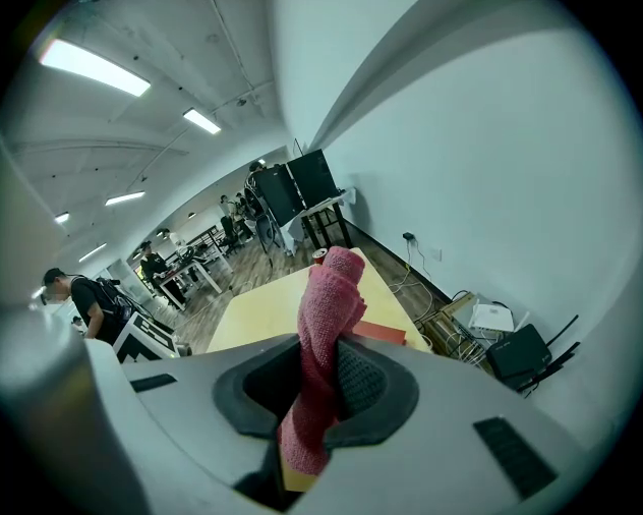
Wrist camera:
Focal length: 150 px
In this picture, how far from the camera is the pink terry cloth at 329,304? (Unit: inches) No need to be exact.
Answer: Around 4 in
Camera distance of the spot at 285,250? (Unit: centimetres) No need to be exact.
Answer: Around 267 cm
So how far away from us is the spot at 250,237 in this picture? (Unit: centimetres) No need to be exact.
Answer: Around 440 cm
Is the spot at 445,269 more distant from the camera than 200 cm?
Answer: No
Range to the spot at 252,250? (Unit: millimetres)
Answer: Around 3677 mm
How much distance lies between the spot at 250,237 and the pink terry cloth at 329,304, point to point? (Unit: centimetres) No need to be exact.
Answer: Around 486 cm
